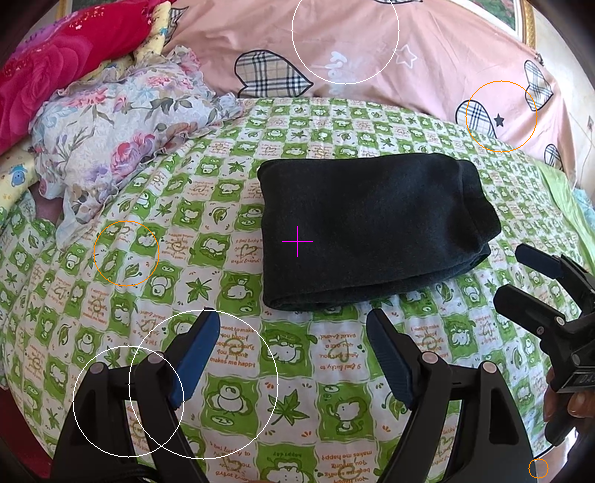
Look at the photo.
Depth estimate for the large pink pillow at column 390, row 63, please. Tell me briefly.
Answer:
Approximately 13.5 inches.
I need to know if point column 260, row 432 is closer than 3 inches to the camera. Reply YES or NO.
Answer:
NO
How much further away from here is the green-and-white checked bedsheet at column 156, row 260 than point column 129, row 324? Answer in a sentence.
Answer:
My estimate is 1.9 inches.
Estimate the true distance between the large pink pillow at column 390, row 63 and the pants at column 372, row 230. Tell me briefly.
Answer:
18.1 inches or so.
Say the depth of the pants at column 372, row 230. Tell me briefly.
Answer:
Close to 6.4 inches.
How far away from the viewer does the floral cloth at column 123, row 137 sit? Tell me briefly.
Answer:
Looks like 10.1 inches.
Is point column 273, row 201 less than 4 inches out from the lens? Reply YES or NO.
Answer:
NO
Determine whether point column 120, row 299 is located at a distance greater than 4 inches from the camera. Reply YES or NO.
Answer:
YES
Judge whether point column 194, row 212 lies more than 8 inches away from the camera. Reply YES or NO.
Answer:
YES
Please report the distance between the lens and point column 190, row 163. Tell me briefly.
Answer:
Estimated at 11.7 inches.
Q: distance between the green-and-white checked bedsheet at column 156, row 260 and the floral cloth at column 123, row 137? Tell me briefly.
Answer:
Estimated: 9.3 inches.
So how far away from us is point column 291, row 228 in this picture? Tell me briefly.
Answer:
6.6 inches, roughly.
